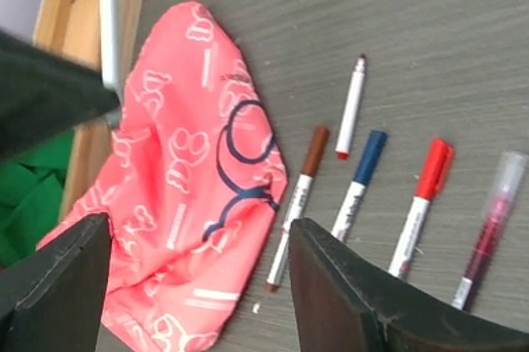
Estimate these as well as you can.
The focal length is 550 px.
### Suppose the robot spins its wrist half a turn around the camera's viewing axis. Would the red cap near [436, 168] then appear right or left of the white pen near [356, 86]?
left

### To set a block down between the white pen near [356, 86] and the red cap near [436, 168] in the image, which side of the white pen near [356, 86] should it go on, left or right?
right

